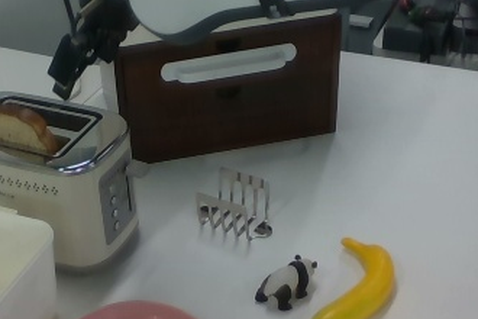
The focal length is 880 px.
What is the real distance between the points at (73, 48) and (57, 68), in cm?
4.3
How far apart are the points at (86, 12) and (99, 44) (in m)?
0.05
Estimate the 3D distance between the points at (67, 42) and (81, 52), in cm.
1.9
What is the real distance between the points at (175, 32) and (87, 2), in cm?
19.6
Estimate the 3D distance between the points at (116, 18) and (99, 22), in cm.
2.1
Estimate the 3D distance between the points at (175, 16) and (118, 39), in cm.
30.7
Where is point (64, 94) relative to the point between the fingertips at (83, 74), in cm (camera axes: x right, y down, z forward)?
-1.9, 2.7, -4.3
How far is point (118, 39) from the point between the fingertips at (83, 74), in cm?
5.9
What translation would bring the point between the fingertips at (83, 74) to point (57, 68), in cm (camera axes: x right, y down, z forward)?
-2.4, -0.1, -8.3
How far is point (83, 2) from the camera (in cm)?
95.8
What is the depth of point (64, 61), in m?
0.97
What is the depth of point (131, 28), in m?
0.96
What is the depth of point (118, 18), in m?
0.94
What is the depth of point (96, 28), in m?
0.96
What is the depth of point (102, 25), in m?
0.95
